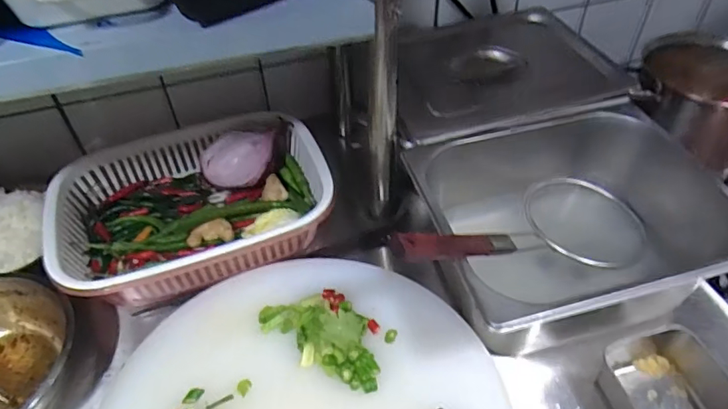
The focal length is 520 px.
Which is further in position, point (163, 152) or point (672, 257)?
point (163, 152)

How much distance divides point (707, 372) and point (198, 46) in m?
0.584

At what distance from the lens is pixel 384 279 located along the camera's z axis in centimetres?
61.9

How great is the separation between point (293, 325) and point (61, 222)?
12.49 inches

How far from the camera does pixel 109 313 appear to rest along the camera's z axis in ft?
2.231

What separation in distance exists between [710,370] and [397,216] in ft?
1.276

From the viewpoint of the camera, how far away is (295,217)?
64.5 centimetres

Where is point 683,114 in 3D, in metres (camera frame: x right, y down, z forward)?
(0.457, -0.129, 0.737)

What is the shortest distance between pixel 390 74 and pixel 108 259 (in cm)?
43.0

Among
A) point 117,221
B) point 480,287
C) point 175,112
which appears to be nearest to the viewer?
point 480,287

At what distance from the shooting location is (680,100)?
2.395 ft

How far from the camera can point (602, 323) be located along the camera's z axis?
0.580m

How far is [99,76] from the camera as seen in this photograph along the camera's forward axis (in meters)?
0.451

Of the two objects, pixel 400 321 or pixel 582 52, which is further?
pixel 582 52

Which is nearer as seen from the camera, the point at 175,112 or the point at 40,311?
the point at 40,311

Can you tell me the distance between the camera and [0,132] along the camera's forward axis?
25.14 inches

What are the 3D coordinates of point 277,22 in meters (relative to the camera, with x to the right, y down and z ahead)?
(-0.082, -0.172, 0.488)

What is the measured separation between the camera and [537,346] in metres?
0.573

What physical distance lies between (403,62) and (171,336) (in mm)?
522

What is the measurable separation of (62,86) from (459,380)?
18.24 inches

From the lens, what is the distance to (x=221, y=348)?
57.1 centimetres

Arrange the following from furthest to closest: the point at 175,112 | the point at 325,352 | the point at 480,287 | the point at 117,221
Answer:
the point at 175,112, the point at 117,221, the point at 325,352, the point at 480,287

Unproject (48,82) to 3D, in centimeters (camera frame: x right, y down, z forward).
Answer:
(-27.2, -10.5, 44.4)
